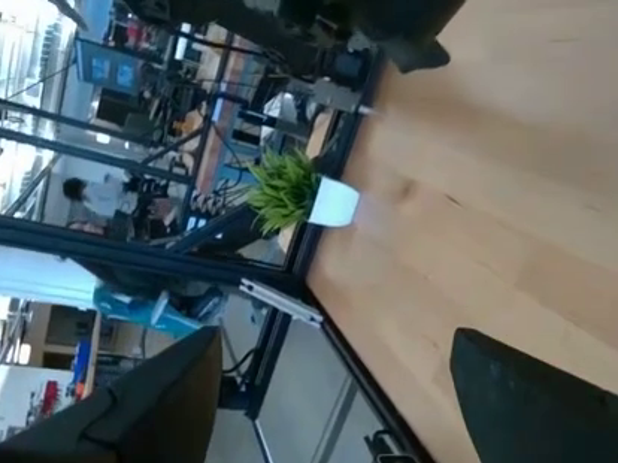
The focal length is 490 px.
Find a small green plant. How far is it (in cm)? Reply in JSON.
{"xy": [284, 193], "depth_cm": 66.6}
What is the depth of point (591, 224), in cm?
36.5
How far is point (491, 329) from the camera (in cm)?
43.7
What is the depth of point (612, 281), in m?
0.343
